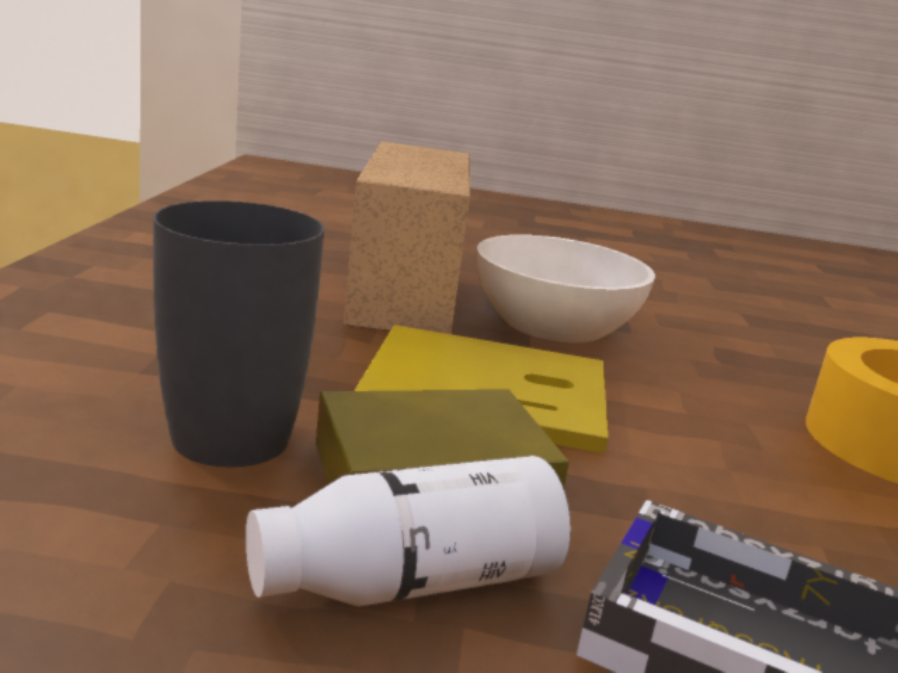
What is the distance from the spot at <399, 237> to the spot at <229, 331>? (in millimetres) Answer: 218
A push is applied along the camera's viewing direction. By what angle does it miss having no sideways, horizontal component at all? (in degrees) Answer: 69
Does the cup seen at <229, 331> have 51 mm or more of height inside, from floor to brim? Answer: yes
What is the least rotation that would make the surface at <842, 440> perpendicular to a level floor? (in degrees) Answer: 0
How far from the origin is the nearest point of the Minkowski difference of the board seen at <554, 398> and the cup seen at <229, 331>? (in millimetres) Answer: 43
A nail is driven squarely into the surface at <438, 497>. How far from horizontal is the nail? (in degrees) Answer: 65
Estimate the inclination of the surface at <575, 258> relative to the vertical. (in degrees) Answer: 14
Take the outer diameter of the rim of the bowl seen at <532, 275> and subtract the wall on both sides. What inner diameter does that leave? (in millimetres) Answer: 122
